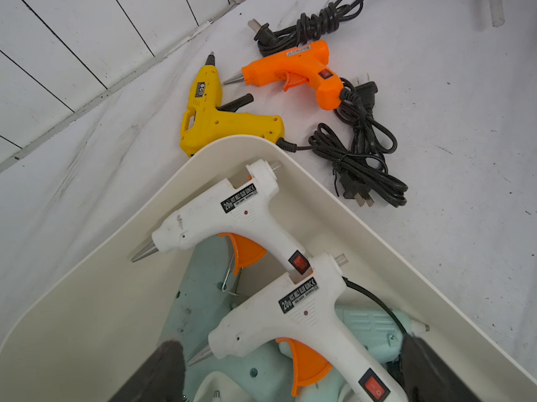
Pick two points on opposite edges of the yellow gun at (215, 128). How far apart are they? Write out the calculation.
True size: about 9.1 cm
Opposite edges: (190, 156), (248, 94)
Size in the image = sqrt((248 - 190)^2 + (156 - 94)^2) = 85 px
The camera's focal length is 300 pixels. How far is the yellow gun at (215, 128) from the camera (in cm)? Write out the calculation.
Depth = focal length * true size / size in the image = 300 * 9.1 / 85 = 32.1 cm
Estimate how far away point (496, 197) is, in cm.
26.9
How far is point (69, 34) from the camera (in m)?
0.335
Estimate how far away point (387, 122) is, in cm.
31.1
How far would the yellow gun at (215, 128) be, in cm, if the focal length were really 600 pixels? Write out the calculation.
Depth = focal length * true size / size in the image = 600 * 9.1 / 85 = 64.2 cm
